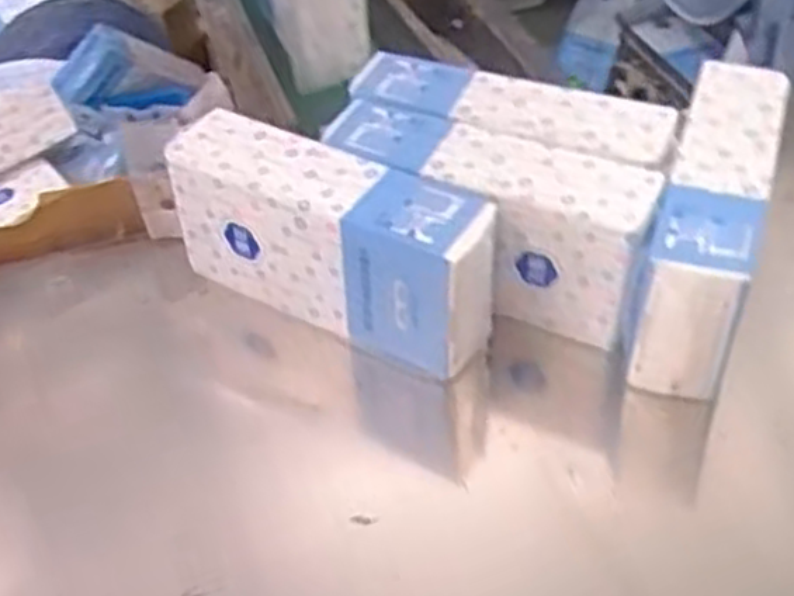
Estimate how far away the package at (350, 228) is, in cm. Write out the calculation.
Opposite edges: (171, 189), (493, 301)
Real size ~ 33.2 cm
Apparent size = sqrt((493 - 171)**2 + (301 - 189)**2) = 341 px
Focal length ~ 1010 px
Distance from the camera = focal length * real size / apparent size = 1010 * 33.2 / 341 = 98.3 cm
